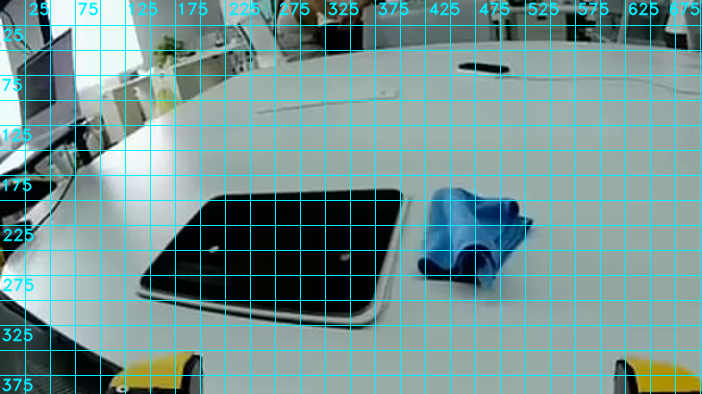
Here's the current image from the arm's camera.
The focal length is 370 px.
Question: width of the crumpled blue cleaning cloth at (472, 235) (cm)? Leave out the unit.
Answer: 7.2

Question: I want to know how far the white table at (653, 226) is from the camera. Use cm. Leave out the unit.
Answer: 24.9

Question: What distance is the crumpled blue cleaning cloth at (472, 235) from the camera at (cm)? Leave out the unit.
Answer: 23.2

